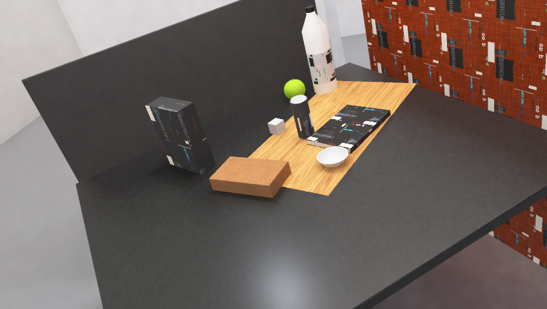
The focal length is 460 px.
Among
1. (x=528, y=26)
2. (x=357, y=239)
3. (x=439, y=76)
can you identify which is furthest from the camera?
(x=439, y=76)

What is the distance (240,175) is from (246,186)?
4.6cm

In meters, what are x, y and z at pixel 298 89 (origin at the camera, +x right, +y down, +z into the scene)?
(0.093, -0.238, 1.661)

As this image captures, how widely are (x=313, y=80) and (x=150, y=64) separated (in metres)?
0.618

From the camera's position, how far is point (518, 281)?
1539 mm

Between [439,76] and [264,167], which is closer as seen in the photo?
[264,167]

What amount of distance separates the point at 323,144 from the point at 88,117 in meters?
0.912

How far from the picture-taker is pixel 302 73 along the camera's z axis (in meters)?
2.052

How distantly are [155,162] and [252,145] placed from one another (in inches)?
13.51

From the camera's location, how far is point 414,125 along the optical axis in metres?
1.355

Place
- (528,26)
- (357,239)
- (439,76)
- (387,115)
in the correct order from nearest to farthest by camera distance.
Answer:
(357,239)
(528,26)
(387,115)
(439,76)

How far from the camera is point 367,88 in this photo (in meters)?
1.638

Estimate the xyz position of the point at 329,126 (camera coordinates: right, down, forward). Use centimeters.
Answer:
(17.5, -8.8, 143.5)

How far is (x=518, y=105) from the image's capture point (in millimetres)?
1362

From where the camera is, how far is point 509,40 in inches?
50.76

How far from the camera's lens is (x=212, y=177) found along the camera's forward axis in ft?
4.252

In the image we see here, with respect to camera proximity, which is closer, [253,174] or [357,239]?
[357,239]

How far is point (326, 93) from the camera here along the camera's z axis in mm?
1687

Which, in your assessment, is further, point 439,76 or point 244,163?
point 439,76

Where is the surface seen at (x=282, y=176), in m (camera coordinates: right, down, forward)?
(0.026, 0.059, 1.254)

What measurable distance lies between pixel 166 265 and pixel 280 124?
2.012 feet

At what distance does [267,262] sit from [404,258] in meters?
0.295

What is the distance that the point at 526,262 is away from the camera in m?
1.595
